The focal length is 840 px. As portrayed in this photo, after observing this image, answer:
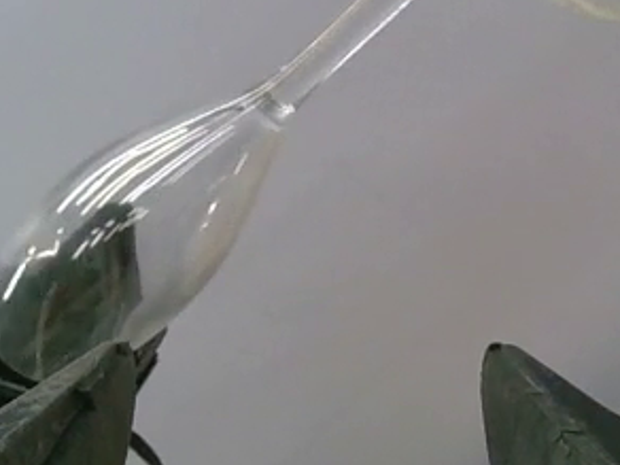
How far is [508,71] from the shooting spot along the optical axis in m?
0.668

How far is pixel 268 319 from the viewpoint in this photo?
74.5 centimetres

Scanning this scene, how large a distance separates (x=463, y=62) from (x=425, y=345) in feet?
0.843

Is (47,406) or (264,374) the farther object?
(264,374)

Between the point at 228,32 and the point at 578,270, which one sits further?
the point at 578,270

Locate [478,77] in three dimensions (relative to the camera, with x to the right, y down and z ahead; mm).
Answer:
(136, -125, 669)

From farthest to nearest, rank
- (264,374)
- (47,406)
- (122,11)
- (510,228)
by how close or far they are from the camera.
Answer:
(264,374) → (510,228) → (122,11) → (47,406)

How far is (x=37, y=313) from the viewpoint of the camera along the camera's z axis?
0.958ft

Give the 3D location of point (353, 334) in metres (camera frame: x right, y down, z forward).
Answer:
(0.040, 0.092, 0.753)

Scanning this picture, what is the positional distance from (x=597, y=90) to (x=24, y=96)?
1.507 ft

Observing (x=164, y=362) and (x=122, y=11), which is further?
(x=164, y=362)

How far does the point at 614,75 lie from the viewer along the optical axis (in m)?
0.671

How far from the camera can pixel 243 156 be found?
225mm

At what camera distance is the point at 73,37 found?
2.104 ft

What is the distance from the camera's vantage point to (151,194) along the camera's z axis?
24.4 centimetres

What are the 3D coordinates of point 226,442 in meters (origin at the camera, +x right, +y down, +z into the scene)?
(-0.079, 0.200, 0.792)

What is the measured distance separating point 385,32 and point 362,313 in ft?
0.808

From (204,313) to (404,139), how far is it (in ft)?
0.762

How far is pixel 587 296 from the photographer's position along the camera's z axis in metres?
0.743

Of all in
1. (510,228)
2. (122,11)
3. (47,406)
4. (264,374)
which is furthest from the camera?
(264,374)

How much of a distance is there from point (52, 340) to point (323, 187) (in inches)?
16.72

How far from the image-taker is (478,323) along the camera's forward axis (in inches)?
29.59

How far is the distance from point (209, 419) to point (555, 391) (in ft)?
2.284
